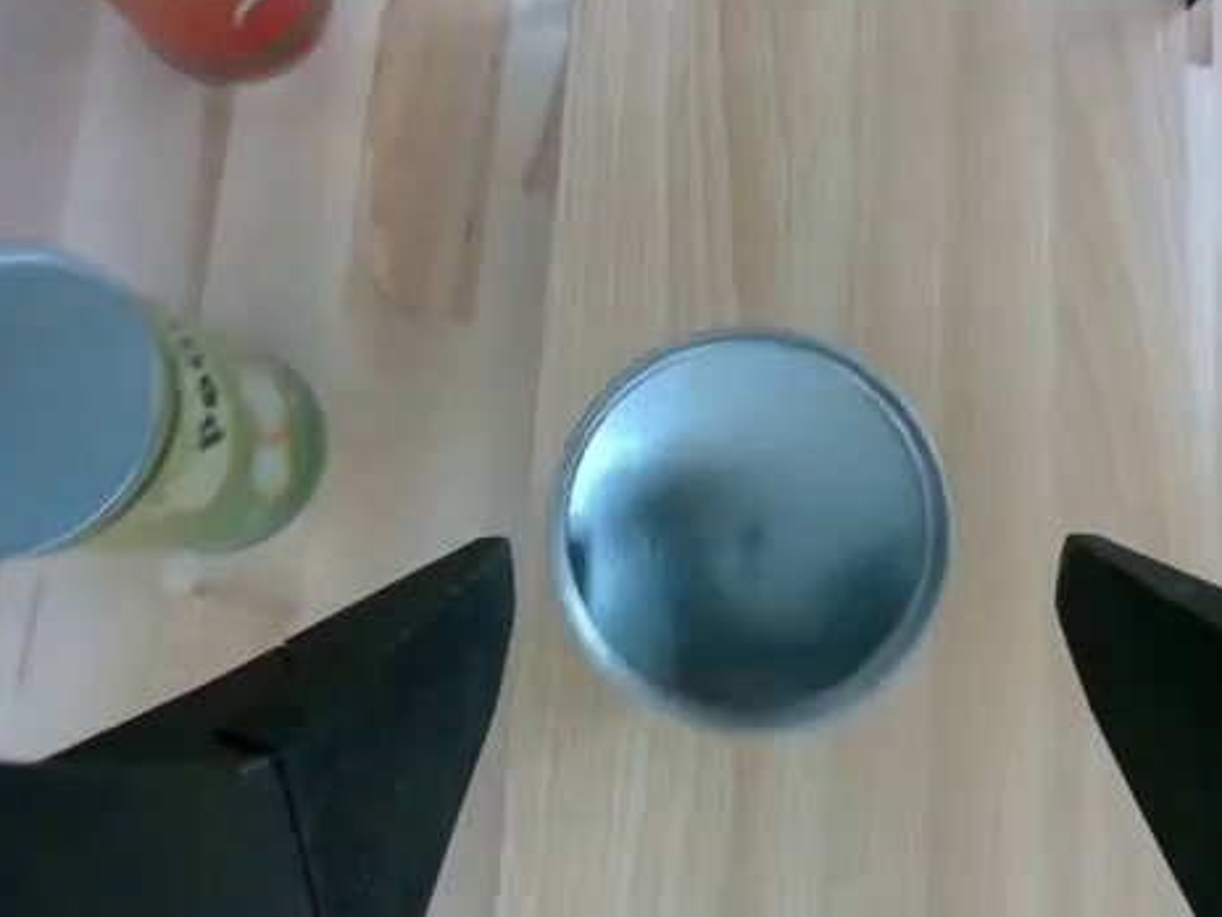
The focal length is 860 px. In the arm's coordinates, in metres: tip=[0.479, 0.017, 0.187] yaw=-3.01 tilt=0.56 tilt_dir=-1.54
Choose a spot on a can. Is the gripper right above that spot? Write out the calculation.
Can: pixel (754, 525)
Where the gripper would land: (776, 591)
Offset right in the picture ≈ -0.004 m
Offset up in the picture ≈ 0.011 m
Picture right, in the arm's axes = (cos(yaw), sin(yaw)) = (cos(-3.01), sin(-3.01)) = (-0.991, -0.131)
Picture up, in the arm's axes = (-sin(yaw), cos(yaw)) = (0.131, -0.991)
Move = offset right × picture right + offset up × picture up = -0.004 × (-0.991, -0.131) + 0.011 × (0.131, -0.991) = (0.005, -0.010) m
Target = tip + move = (0.479, 0.017) + (0.005, -0.010) = (0.484, 0.007) m
Length of the move = √(0.005² + (-0.010)²) = 0.011 m
Lined up (within 0.02 m)? 0.011 < 0.02, so yes
